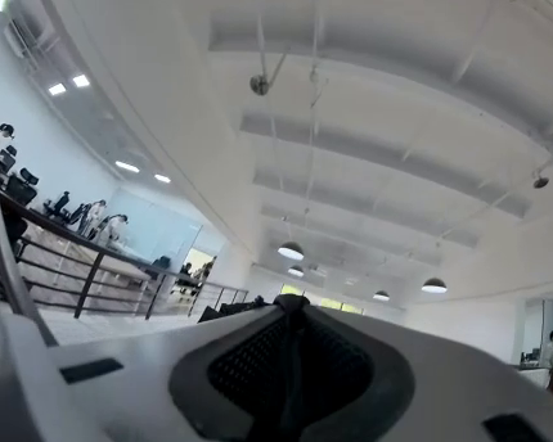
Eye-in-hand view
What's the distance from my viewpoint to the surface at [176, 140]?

about 2298 millimeters

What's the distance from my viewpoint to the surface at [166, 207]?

about 5881 millimeters

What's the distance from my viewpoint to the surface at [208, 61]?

about 2048 millimeters

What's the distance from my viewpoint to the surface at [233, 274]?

about 6258 millimeters

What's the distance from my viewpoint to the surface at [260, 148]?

about 3652 millimeters

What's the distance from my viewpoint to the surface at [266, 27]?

about 1549 millimeters

